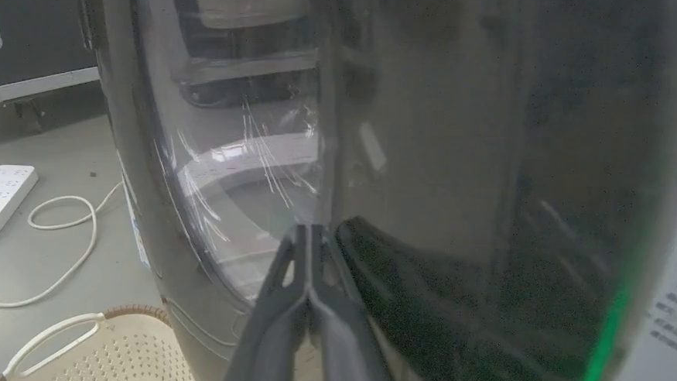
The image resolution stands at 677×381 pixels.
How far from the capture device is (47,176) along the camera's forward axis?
2.838 ft

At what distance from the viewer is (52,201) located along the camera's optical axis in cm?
79.5

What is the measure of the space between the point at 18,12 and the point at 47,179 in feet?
1.275

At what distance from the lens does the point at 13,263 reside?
643mm

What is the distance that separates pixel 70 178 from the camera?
2.858ft

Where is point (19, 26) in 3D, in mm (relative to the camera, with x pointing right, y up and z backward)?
(-748, 390, -822)

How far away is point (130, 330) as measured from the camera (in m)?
0.462

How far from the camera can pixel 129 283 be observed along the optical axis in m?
0.657

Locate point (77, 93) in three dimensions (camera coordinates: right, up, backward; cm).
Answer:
(-90.8, 34.2, -124.6)

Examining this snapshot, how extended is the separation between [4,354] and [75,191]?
1.408 ft

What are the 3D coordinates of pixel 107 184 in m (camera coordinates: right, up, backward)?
(-0.568, 0.016, -0.881)

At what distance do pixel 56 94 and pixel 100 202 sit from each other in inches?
25.90

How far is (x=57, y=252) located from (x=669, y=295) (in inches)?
34.16

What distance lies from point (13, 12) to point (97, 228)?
54.6 centimetres

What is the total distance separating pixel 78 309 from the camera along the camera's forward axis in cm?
59.1

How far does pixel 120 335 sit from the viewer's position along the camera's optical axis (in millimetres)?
460

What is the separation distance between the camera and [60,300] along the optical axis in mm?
600
